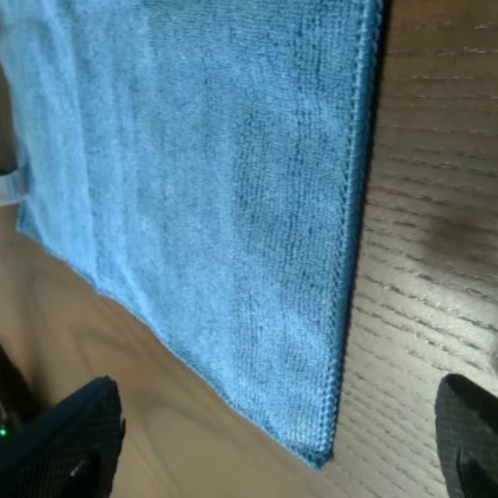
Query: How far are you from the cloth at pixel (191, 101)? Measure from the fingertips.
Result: 4.4 inches
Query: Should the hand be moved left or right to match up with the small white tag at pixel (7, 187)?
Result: left
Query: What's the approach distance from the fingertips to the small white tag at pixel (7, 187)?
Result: 9.1 inches
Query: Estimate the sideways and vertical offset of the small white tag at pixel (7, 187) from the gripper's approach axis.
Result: left: 7.5 inches and down: 0.9 inches
